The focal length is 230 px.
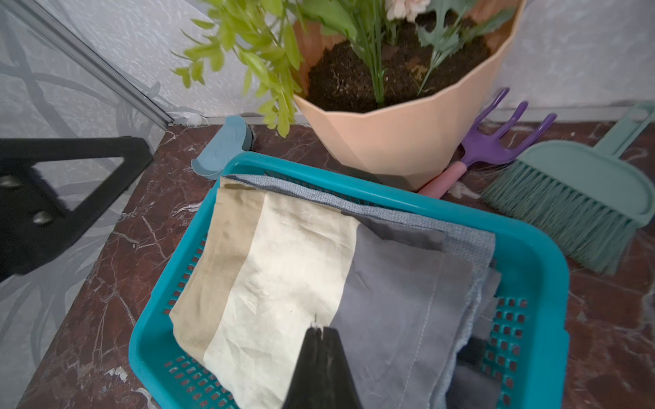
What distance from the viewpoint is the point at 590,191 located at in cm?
25.0

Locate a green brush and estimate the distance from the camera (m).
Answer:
(584,198), 0.250 m

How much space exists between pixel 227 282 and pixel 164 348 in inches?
4.64

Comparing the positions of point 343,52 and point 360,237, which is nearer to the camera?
point 360,237

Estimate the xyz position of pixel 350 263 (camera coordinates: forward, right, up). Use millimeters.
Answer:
(217, 28, -51)

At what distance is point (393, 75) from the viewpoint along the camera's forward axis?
0.246 metres

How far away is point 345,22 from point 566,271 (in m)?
0.224

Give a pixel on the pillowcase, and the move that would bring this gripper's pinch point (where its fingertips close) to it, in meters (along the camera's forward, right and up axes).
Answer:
[293, 266], offset (0.140, -0.028, -0.007)

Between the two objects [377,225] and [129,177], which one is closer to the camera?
[129,177]

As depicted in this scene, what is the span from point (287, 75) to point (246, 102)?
1.257ft

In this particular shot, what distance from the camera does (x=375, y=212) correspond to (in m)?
0.231

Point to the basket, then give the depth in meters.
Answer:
[546, 269], 0.163 meters

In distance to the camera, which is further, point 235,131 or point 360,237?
point 235,131

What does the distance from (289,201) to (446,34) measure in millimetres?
202

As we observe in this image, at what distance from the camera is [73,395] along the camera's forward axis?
0.392 metres

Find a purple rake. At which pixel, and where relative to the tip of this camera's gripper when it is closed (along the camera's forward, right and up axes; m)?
[496,141], offset (0.208, 0.232, 0.129)

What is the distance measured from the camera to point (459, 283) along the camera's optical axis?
179 millimetres

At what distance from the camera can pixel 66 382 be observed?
40.9 cm

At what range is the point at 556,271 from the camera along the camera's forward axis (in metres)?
0.161

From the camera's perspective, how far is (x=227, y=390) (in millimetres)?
246

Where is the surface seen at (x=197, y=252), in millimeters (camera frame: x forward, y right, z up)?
(305, -163, -58)
